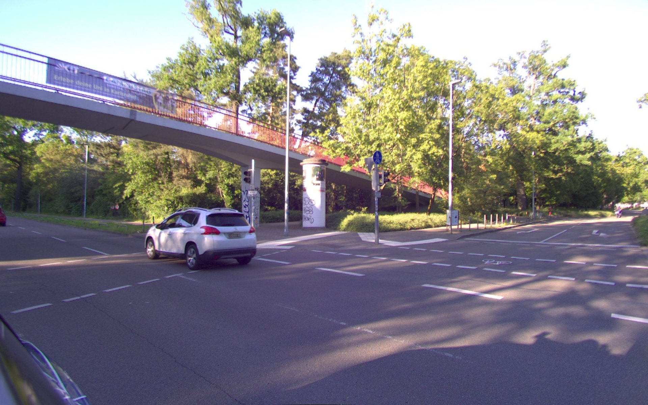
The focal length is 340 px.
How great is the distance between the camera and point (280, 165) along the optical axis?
76.6 ft

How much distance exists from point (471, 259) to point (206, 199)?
82.1 feet

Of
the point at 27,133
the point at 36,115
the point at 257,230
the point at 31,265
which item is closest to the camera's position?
the point at 257,230

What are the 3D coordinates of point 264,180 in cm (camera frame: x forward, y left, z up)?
(2980, 484, 183)

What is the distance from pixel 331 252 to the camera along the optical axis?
12.9 m

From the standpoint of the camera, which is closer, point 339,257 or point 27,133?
point 339,257

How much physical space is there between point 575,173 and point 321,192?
4484cm

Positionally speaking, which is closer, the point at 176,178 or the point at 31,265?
the point at 31,265

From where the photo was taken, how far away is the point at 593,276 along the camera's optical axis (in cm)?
779

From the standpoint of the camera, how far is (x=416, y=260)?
421 inches

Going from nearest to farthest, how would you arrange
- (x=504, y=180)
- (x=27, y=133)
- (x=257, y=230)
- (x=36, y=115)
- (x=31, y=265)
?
(x=257, y=230)
(x=31, y=265)
(x=36, y=115)
(x=504, y=180)
(x=27, y=133)

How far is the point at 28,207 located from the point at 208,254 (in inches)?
3611

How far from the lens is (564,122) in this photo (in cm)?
4122

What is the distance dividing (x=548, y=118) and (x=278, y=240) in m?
46.8

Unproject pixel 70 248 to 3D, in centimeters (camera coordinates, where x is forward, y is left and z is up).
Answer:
(1280, 947, -173)

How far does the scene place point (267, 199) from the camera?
104ft

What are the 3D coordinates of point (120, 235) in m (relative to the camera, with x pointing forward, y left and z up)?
(19.18, 11.30, -1.90)

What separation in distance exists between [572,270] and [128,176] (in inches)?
1368

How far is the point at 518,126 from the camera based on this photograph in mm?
39245

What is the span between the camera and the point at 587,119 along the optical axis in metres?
42.2

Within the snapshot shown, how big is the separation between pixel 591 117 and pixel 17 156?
8714 cm

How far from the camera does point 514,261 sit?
10.2 meters

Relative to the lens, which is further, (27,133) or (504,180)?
(27,133)
